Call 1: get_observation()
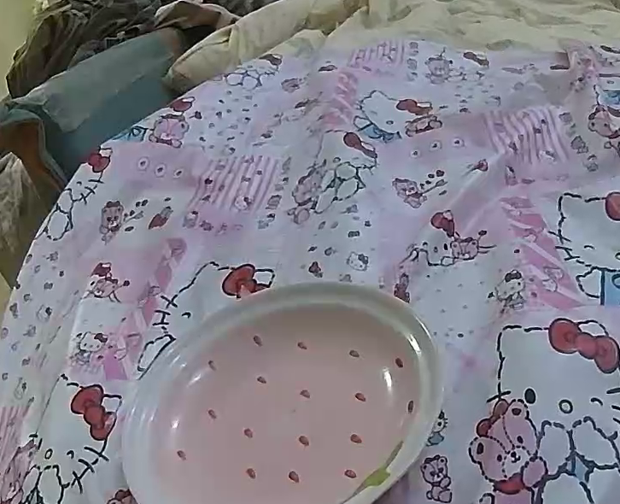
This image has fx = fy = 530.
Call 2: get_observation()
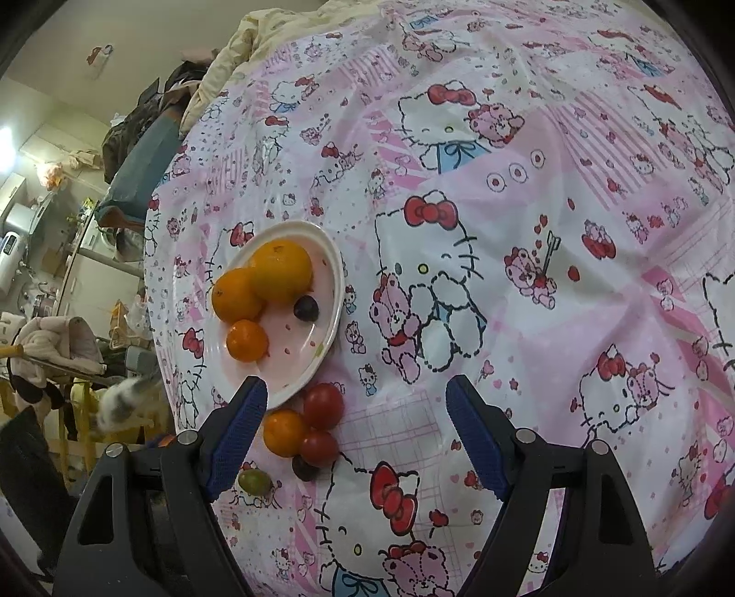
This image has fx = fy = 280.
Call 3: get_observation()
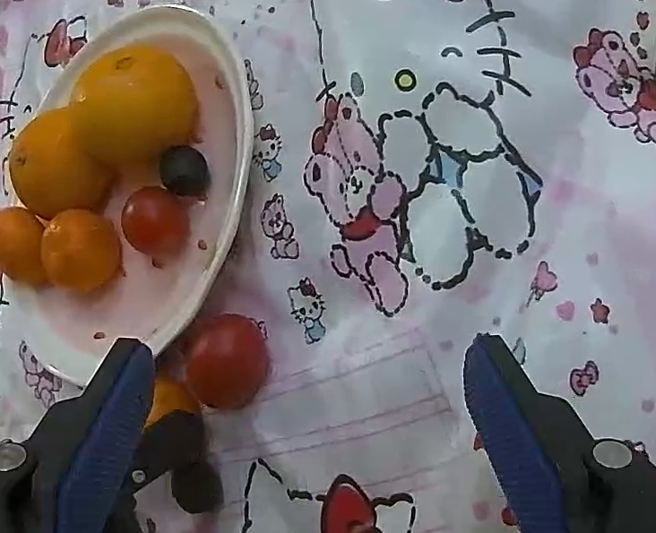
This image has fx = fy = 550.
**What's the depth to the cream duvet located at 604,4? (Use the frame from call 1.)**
Around 41 inches.

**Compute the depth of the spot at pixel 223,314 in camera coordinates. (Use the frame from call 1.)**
About 15 inches.

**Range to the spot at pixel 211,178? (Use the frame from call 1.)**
Roughly 23 inches from the viewpoint.

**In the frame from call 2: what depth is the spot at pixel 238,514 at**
9 inches, roughly.

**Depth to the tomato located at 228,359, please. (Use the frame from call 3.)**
I'd say 8 inches.

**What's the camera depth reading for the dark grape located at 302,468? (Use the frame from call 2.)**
Looks like 8 inches.

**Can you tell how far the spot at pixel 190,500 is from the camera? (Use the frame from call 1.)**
It's roughly 10 inches from the lens.

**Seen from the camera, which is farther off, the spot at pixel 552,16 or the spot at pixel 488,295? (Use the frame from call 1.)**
The spot at pixel 552,16 is further away.

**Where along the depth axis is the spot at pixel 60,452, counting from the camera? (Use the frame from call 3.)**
Approximately 3 inches.

